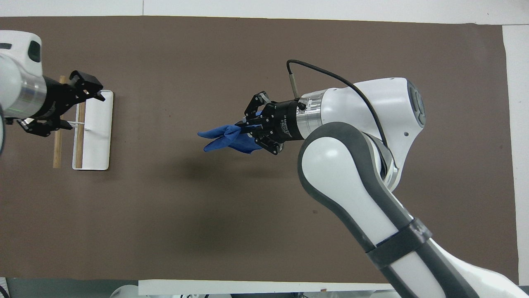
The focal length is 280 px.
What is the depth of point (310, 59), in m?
0.879
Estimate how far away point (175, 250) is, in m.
0.823
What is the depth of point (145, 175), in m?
0.839
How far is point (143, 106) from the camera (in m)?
0.854
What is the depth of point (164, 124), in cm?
85.4
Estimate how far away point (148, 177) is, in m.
0.841
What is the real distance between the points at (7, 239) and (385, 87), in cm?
105.7
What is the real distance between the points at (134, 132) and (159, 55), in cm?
25.0
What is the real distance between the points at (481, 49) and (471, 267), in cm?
86.3
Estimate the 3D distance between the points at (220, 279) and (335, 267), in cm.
33.3
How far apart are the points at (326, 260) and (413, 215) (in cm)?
29.2
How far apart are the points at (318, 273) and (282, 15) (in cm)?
78.7
